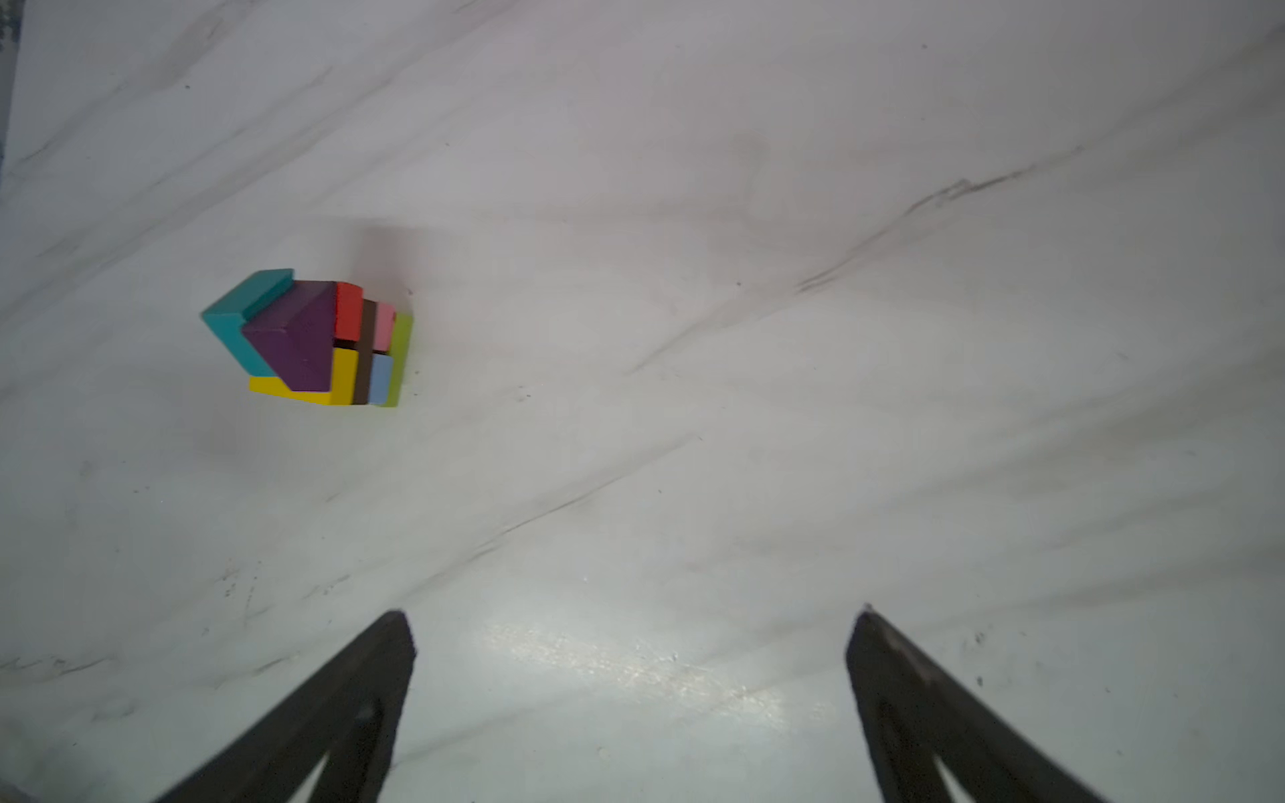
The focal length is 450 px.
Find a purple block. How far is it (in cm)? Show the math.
Pixel: (288, 332)
Opposite edges: (285, 382), (290, 288)
Apparent size = sqrt((290 - 285)^2 + (382 - 288)^2) = 94 px
Actual size: about 4.8 cm
Depth = focal length * actual size / apparent size = 450 * 4.8 / 94 = 23.0 cm
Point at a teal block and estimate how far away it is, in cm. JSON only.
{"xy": [265, 286], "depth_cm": 24.9}
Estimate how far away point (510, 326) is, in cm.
29.0
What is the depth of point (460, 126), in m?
0.31
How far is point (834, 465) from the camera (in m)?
0.24
